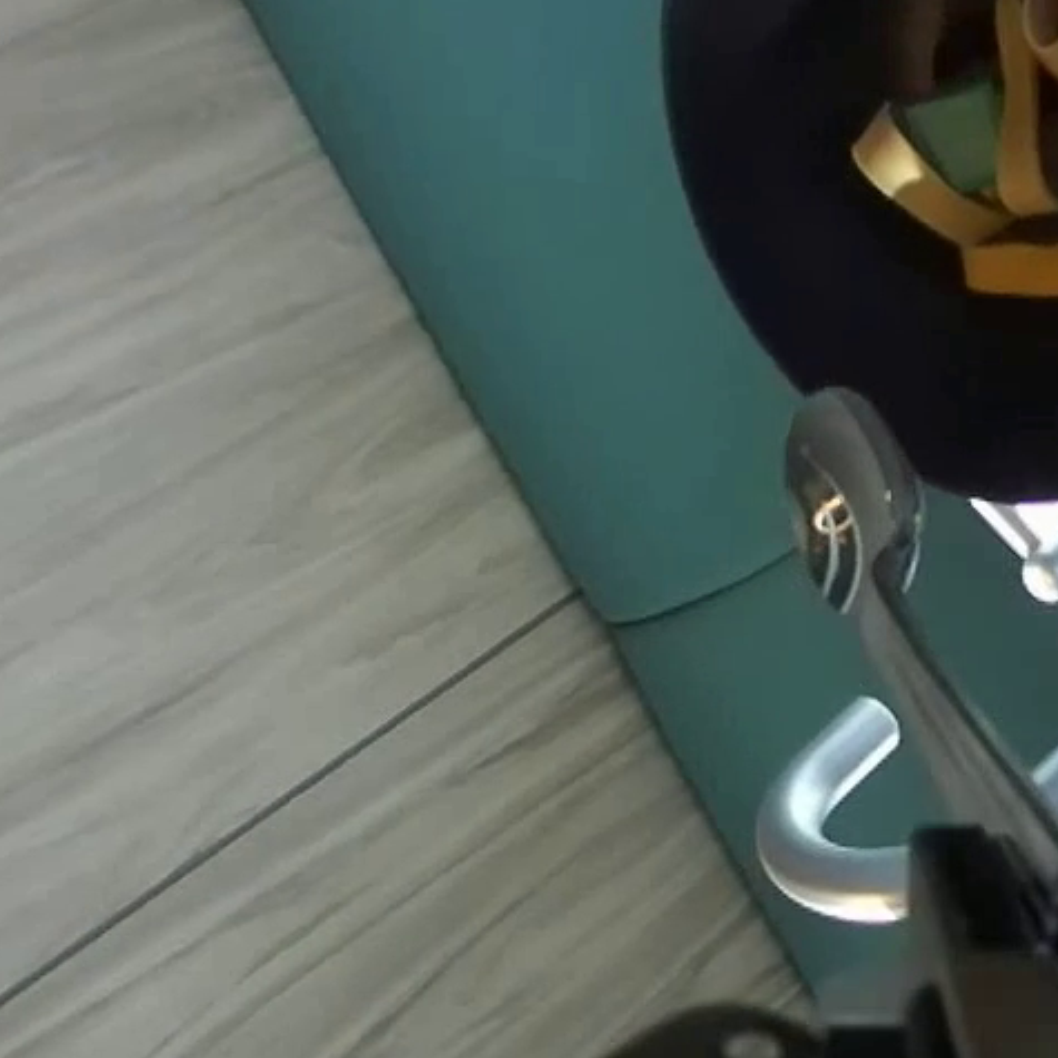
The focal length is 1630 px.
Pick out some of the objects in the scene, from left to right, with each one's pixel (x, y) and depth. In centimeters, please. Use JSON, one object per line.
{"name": "tan felt strip", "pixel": [883, 154], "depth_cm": 42.2}
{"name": "green felt piece", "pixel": [956, 130], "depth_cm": 41.3}

